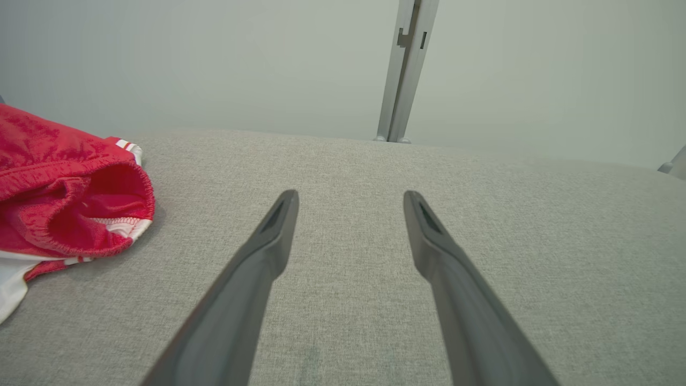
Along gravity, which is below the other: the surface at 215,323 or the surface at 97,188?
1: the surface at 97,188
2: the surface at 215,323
1

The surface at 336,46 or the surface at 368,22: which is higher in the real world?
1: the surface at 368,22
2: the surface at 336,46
1

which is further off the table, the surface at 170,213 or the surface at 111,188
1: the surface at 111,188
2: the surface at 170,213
1

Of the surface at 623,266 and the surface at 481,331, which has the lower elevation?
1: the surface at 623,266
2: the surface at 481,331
1

